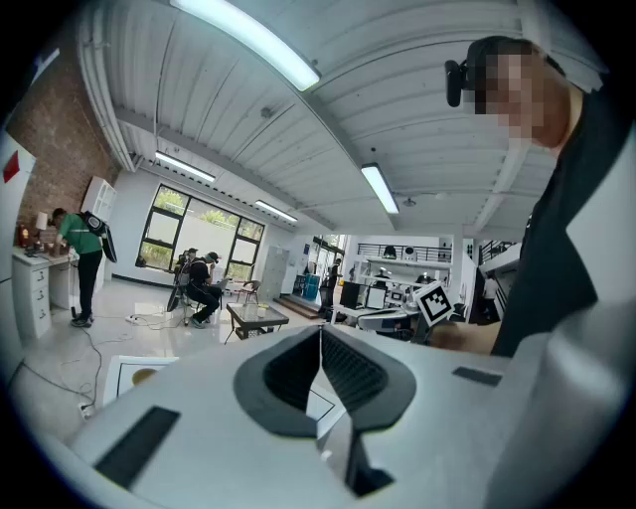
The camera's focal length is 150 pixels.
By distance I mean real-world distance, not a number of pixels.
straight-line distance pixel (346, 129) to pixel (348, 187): 119 cm
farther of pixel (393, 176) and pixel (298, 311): pixel (298, 311)
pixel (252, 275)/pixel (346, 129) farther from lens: pixel (252, 275)
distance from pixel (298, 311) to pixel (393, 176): 385 cm
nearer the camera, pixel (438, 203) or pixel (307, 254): pixel (438, 203)
